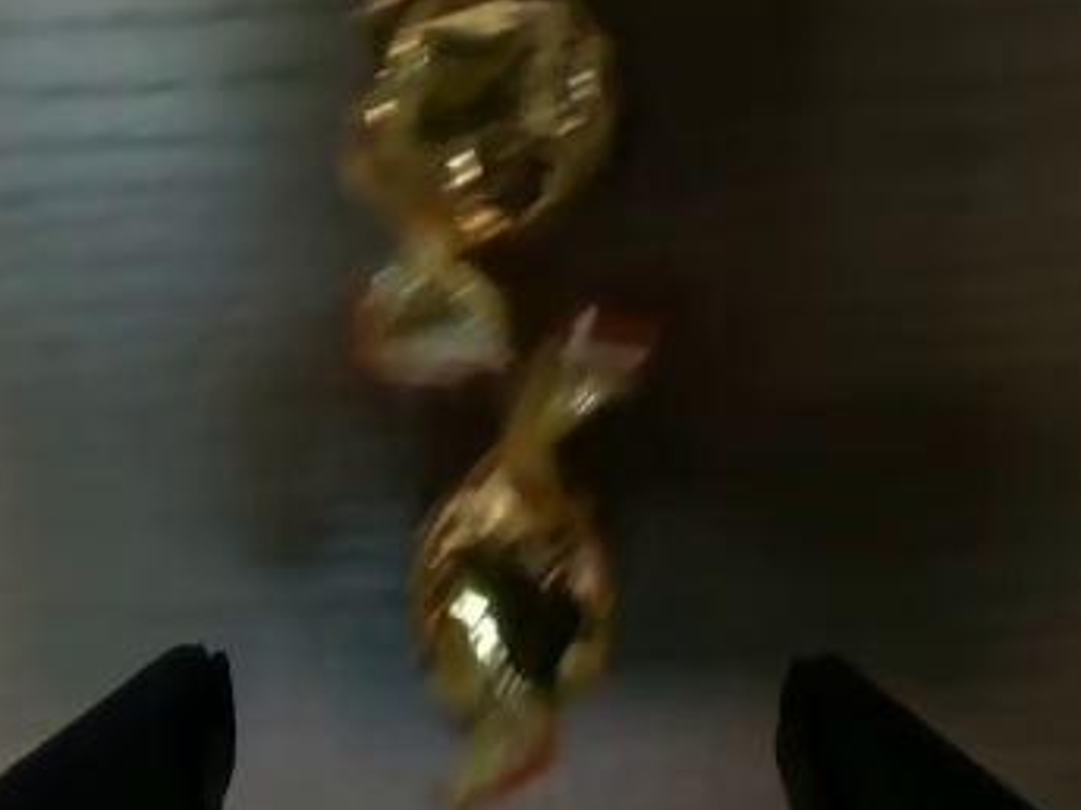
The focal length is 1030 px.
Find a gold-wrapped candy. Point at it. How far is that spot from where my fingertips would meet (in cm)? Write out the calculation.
Where the fingertips would meet: at (521, 655), depth ≈ 9.9 cm
Gold-wrapped candy: at (513, 598), depth ≈ 9.9 cm
Forward = object depth − fingertip depth = 9.9 − 9.9 = 0.0 cm
Right of the fingertips ≈ -0.1 cm
Down from the fingertips ≈ -0.6 cm
Straight-line distance = √(forward² + right² + down²) = √(0.0² + (-0.1)² + (-0.6)²) = 0.6 cm
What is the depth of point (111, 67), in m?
0.093
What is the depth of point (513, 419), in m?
0.101
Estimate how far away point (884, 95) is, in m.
0.096
